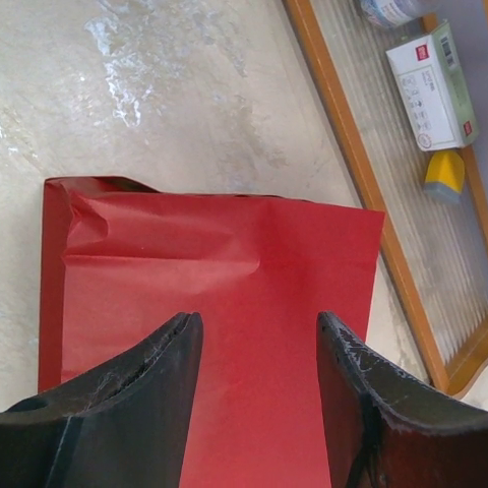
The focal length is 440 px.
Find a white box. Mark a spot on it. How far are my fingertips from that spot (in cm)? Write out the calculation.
Where the fingertips would meet: at (257, 319), depth ≈ 14.8 cm
White box: at (424, 60), depth ≈ 40.5 cm
Ahead = object depth - fingertip depth = 40.5 - 14.8 = 25.7 cm
Right of the fingertips ≈ 14.2 cm
Down from the fingertips ≈ -19.9 cm
Straight-line distance = sqrt(ahead^2 + right^2 + down^2) = sqrt(25.7^2 + 14.2^2 + (-19.9)^2) = 35.5 cm
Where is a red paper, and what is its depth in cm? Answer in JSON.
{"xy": [256, 261], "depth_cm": 28.6}
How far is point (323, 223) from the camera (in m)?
0.318
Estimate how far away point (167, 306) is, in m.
0.260
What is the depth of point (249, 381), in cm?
29.6
